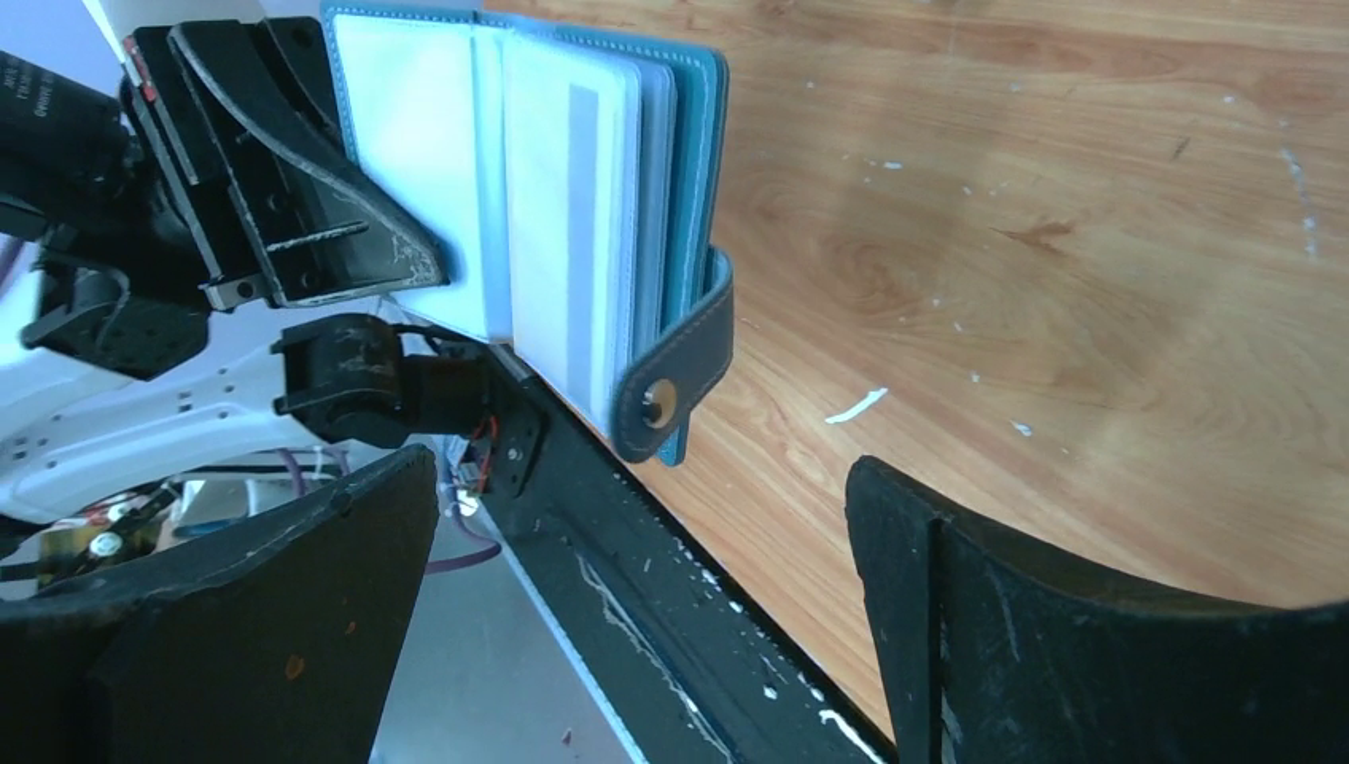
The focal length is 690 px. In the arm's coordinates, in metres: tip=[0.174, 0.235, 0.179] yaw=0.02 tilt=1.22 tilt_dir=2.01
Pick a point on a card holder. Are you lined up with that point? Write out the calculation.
Card holder: at (676, 370)
Going straight down, the gripper lands at: (980, 468)
Error right in the picture: about 0.018 m, after correcting for the viewing angle (in raw pixels, the point is left of the landing spot)
Error up in the picture: about 0.017 m
Picture right, in the arm's axes = (cos(yaw), sin(yaw)) = (cos(0.02), sin(0.02)) = (1.000, 0.020)
Picture up, in the arm's axes = (-sin(yaw), cos(yaw)) = (-0.020, 1.000)
Move = error right * picture right + error up * picture up = 0.018 * (1.000, 0.020) + 0.017 * (-0.020, 1.000) = (0.018, 0.017) m
Target = tip + move = (0.174, 0.235) + (0.018, 0.017) = (0.192, 0.252) m
Distance to move = sqrt(0.018^2 + 0.017^2) = 0.025 m
Lined up (within 0.02 m)? 0.025 >= 0.02, so no
